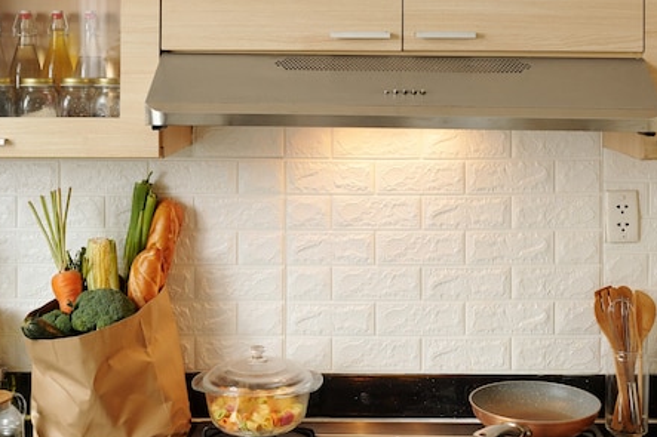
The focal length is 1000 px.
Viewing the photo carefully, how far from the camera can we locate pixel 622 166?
2252 millimetres

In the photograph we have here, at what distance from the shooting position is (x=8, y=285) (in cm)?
231

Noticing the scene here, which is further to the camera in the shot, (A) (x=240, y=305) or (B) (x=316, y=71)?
(A) (x=240, y=305)

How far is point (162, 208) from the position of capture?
222cm

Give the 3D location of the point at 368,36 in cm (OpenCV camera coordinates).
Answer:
(7, -34, 187)

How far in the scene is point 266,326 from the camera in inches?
90.5

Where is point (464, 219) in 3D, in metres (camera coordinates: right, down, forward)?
(0.31, 0.00, 2.27)

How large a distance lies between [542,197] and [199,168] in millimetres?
780

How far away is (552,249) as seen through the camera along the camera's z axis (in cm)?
227

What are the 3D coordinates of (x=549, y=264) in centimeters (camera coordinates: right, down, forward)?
(50, 10, 227)

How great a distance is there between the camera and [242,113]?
180cm

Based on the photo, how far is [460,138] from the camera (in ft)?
7.41

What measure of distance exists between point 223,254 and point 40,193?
44cm

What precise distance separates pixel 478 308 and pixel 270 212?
0.52 meters

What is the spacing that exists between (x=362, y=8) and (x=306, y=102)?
23 centimetres

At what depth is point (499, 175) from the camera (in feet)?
7.43

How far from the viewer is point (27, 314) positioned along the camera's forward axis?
7.52ft

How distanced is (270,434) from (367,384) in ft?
1.08

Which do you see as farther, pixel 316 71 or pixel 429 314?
pixel 429 314

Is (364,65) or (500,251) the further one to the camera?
(500,251)

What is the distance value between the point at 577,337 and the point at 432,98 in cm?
78
